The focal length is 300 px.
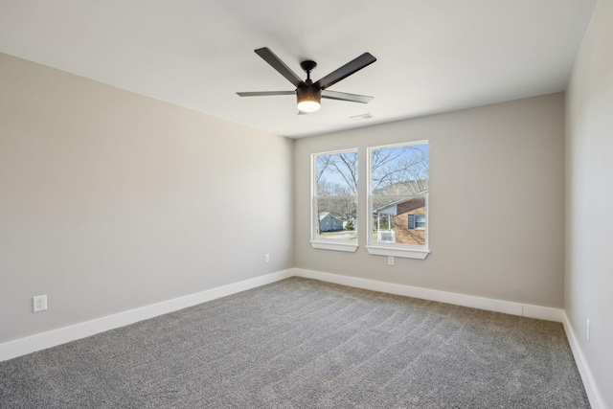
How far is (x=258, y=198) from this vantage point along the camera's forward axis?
4.71 metres

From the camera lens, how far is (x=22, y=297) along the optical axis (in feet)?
8.25

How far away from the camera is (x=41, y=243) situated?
2617 mm

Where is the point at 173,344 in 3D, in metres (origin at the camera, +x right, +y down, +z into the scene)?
(-1.19, 1.25, 2.71)

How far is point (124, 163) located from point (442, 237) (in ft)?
12.6

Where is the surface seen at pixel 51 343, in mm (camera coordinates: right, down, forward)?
(-2227, 1212, 2635)

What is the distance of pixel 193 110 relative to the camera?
150 inches

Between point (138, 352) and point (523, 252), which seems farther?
point (523, 252)

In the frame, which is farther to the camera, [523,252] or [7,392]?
[523,252]

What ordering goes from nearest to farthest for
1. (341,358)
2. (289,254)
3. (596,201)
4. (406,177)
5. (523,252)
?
(596,201) → (341,358) → (523,252) → (406,177) → (289,254)

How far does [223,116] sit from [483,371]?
389 centimetres

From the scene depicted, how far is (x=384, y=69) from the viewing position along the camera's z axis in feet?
8.76

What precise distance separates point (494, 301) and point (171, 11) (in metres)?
4.16

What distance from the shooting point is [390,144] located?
4.34 m

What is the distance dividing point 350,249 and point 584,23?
3511 mm

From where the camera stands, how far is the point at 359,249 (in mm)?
4637

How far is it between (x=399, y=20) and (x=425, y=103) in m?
1.75

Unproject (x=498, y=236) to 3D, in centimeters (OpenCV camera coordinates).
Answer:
(223, 37, 351)

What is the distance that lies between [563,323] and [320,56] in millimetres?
3517

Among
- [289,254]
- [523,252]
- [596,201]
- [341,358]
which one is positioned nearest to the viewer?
[596,201]

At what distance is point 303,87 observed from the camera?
240 centimetres

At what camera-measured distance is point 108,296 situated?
9.93 feet

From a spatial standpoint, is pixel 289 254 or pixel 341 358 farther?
pixel 289 254
